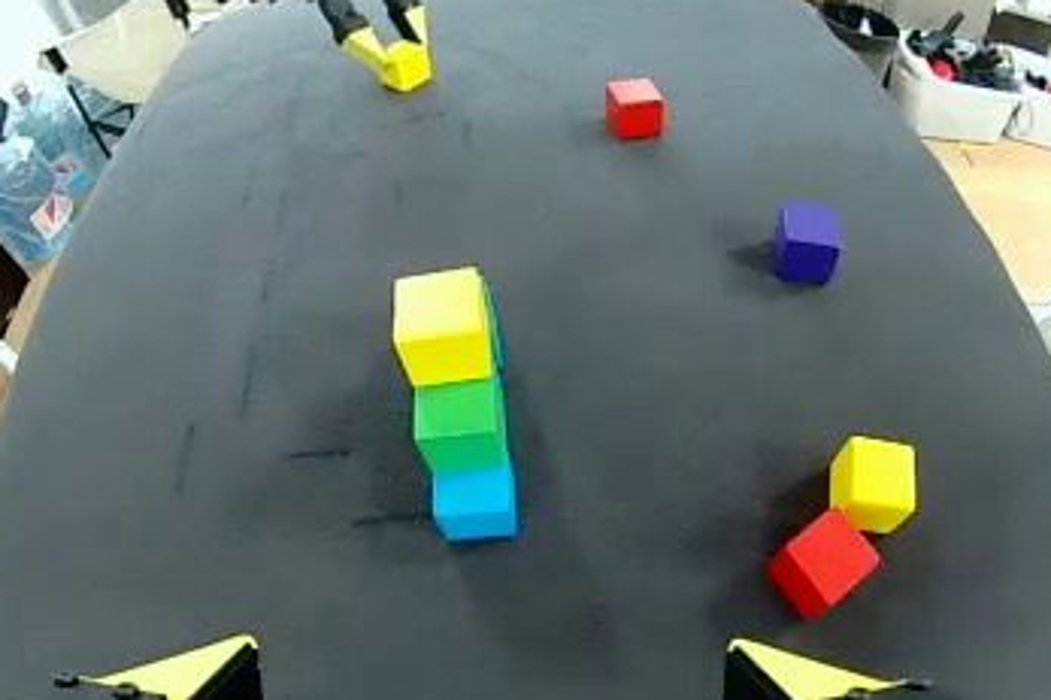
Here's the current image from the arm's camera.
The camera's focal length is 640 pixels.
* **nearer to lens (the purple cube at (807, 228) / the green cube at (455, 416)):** The green cube
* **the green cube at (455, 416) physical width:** 0.032 metres
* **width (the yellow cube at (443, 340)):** 0.033 metres
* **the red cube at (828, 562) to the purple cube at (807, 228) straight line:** 0.176 metres
